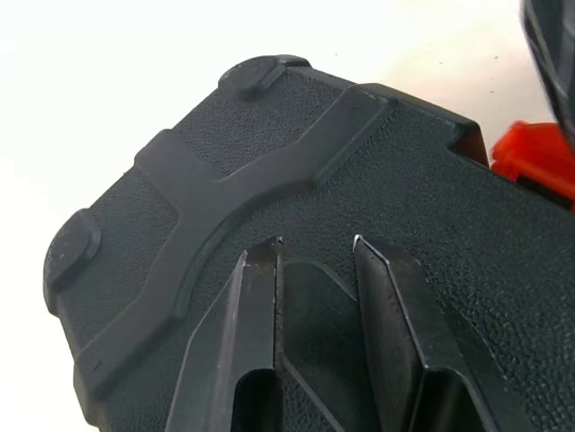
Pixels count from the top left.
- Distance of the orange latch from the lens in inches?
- 4.1in.
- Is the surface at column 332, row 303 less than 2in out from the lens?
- No.
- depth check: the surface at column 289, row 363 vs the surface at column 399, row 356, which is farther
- The surface at column 289, row 363.
